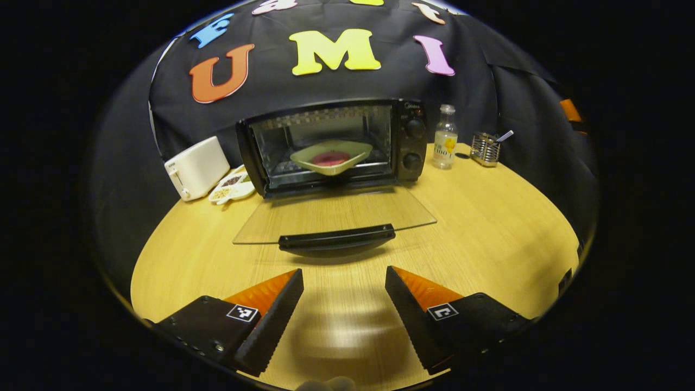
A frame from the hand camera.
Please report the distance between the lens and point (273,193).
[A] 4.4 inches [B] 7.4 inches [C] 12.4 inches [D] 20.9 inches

C

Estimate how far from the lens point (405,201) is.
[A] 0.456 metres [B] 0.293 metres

B

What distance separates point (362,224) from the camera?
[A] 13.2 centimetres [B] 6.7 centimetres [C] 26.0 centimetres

C

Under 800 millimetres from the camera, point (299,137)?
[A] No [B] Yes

B

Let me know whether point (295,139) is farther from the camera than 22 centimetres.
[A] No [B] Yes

B

